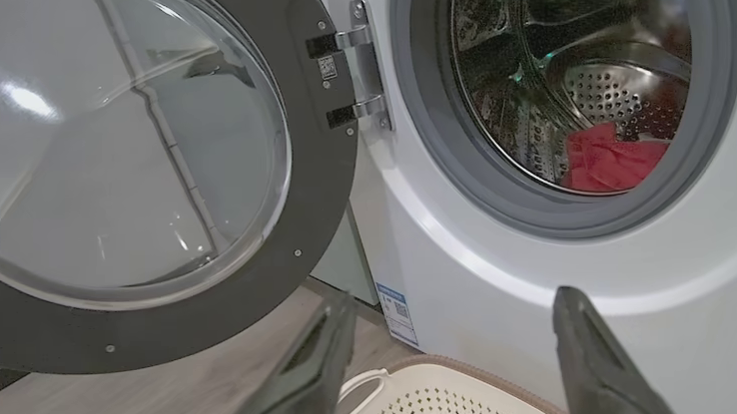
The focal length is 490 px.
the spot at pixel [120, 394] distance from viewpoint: 37.2 in
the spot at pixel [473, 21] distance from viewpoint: 26.3 in
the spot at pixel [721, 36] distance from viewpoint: 11.2 in
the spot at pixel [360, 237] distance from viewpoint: 29.2 in
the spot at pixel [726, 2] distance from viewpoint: 10.7 in
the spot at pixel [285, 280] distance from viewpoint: 22.6 in
